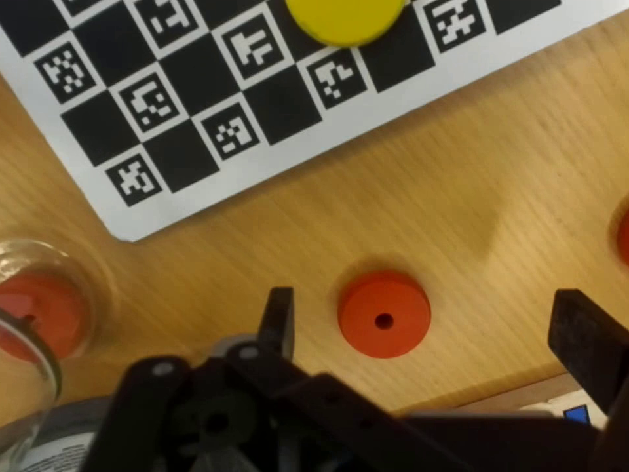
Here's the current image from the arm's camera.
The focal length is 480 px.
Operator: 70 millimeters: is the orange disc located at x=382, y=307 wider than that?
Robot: nope
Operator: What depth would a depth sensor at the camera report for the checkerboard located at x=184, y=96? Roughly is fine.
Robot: 159 millimeters or so.
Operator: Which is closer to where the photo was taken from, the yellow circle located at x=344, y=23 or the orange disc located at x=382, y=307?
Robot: That's the yellow circle.
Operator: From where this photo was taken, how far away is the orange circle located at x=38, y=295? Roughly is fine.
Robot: 176 millimeters or so.
